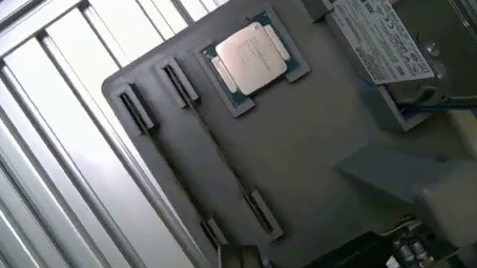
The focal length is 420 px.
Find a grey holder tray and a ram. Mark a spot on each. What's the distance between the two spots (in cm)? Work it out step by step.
Grey holder tray: pixel (312, 149), depth: about 30.4 cm
Ram: pixel (223, 153), depth: about 30.4 cm
Gap across the image: about 6.6 cm
Depth gap = 30.4 - 30.4 = 0.0 cm
Total distance = sqrt(gap across the image^2 + depth gap^2) = sqrt(6.6^2 + 0.0^2) = 6.6 cm
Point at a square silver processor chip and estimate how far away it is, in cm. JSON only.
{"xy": [254, 60], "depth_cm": 29.3}
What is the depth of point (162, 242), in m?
0.313
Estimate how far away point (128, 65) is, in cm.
31.0
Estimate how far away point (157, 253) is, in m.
0.313
